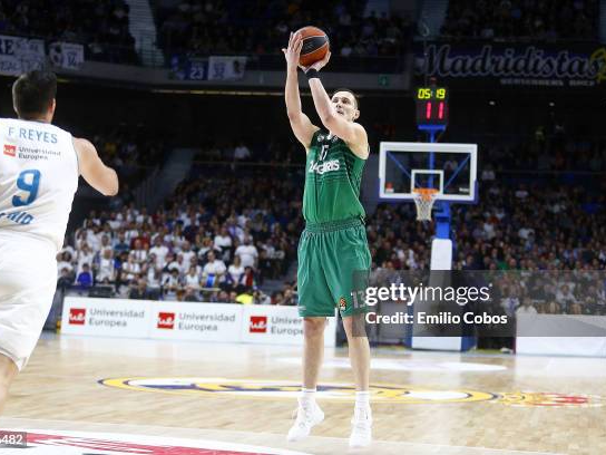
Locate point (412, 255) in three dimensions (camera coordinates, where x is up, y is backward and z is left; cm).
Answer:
(-64, -2214, -247)

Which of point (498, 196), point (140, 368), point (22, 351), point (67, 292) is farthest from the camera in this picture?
point (498, 196)

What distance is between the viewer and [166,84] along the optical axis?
2905 centimetres

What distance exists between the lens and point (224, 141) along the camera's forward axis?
103ft

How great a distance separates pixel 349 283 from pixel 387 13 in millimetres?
25638

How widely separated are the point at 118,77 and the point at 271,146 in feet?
16.9

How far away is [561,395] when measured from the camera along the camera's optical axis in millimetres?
10700

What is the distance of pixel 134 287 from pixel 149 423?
47.6 feet

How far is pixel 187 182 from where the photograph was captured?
93.2 feet

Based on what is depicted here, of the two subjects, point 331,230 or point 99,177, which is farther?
point 331,230

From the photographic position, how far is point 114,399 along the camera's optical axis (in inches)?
329

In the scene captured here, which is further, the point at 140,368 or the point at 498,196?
the point at 498,196

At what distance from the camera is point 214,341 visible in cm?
1959

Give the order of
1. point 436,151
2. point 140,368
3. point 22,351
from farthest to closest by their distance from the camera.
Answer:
point 436,151
point 140,368
point 22,351

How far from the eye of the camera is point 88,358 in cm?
1360

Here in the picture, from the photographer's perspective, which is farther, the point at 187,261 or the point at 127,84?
the point at 127,84

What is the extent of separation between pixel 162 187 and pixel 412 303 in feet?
47.3

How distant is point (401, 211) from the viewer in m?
25.6

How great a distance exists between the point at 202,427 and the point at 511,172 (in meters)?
22.2

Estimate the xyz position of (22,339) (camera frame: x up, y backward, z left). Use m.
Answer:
(-0.47, -4.12, 1.18)

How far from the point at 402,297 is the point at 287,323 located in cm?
351

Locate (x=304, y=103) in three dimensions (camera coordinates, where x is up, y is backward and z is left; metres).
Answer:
(3.97, -31.42, -0.05)

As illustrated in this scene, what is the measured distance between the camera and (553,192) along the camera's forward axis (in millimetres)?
26602
